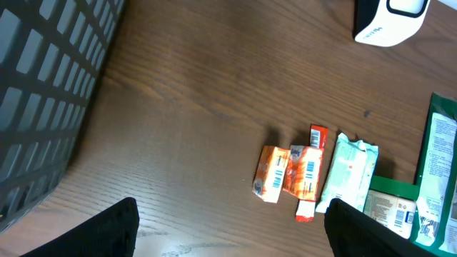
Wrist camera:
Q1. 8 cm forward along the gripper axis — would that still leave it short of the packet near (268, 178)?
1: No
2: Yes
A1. 2

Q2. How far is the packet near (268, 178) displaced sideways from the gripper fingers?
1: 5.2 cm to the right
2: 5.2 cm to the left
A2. 1

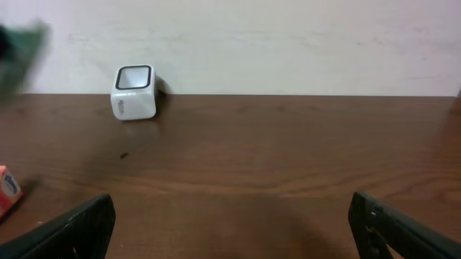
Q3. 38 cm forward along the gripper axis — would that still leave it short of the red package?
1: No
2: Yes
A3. 1

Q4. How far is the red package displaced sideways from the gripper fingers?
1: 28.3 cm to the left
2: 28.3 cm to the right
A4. 1

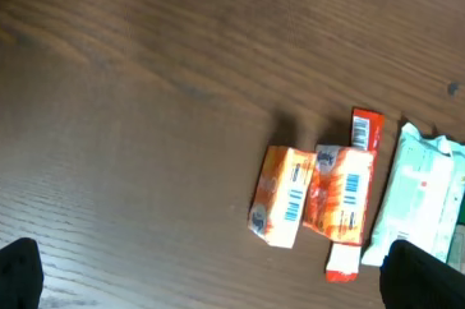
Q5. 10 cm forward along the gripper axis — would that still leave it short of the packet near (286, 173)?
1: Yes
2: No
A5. 1

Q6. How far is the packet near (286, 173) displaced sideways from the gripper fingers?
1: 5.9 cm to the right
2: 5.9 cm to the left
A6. 1

